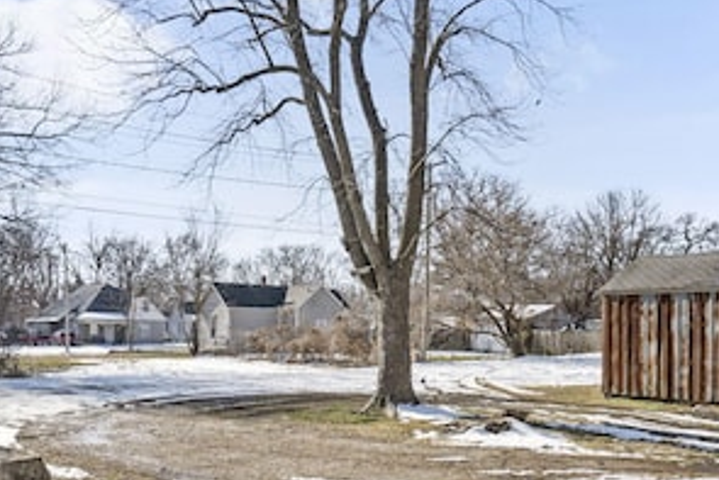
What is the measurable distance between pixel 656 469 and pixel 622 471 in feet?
1.38

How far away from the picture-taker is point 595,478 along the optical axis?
273 inches

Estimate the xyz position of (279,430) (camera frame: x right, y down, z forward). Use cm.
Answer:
(-119, 286, 1078)

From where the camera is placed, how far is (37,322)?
211 feet

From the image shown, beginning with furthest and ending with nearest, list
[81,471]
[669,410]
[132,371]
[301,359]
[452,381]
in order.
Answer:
[301,359] > [132,371] > [452,381] > [669,410] > [81,471]

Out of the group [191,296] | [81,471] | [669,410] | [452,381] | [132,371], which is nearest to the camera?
[81,471]

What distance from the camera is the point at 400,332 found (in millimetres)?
12949

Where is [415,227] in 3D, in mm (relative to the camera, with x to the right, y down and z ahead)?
(992, -158, 12787)

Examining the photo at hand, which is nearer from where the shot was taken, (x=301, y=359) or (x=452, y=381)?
(x=452, y=381)

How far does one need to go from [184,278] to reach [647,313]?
4526cm

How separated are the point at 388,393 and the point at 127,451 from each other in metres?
5.10

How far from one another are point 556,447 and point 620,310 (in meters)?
7.01

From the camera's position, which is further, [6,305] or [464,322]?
[464,322]

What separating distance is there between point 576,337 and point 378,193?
27.8 meters

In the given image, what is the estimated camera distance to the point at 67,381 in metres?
20.5

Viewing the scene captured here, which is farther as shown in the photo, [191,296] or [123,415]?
[191,296]

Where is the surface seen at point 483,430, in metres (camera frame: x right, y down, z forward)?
(1.81, 2.77, 10.26)

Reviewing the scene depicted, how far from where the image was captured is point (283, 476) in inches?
284

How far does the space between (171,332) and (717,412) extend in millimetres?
57596

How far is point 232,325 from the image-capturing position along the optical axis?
53.8 m

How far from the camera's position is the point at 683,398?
13.8 m

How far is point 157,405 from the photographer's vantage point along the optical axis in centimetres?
1460

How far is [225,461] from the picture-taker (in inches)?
319
